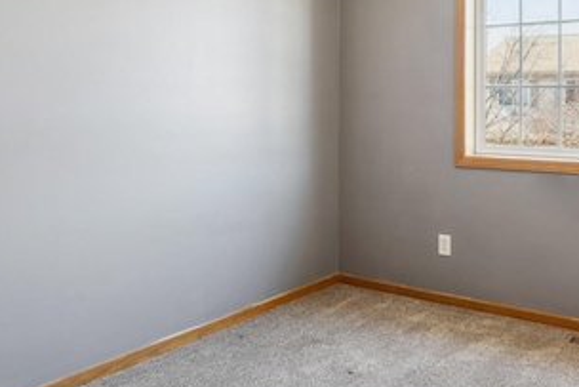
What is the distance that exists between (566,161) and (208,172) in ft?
6.07

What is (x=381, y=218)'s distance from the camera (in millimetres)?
3924

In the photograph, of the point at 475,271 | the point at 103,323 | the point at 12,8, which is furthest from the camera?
the point at 475,271

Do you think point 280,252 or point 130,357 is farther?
point 280,252

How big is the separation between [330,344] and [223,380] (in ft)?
1.90

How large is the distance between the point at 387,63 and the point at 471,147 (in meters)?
0.74

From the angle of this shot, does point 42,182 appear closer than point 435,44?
Yes

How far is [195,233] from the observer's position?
10.7 ft

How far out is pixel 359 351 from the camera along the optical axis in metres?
3.05

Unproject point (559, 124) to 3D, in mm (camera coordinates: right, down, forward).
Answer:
(1471, -368, 3242)

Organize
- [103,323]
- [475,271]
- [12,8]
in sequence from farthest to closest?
[475,271] → [103,323] → [12,8]

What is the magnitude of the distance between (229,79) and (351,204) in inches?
48.2

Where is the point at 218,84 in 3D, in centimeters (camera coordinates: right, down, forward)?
(-36, -57, 328)

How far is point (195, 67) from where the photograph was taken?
10.3 ft

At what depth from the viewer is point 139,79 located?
292 centimetres

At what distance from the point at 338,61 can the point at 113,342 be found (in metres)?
2.09

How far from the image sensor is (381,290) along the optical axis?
3.96m

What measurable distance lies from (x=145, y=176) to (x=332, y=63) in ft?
5.00

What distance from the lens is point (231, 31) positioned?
3.31 metres

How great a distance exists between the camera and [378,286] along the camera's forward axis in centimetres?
397

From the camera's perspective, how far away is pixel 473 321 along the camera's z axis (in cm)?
339

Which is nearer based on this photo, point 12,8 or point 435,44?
point 12,8

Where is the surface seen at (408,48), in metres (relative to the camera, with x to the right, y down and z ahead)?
(0.72, -0.87, 3.66)
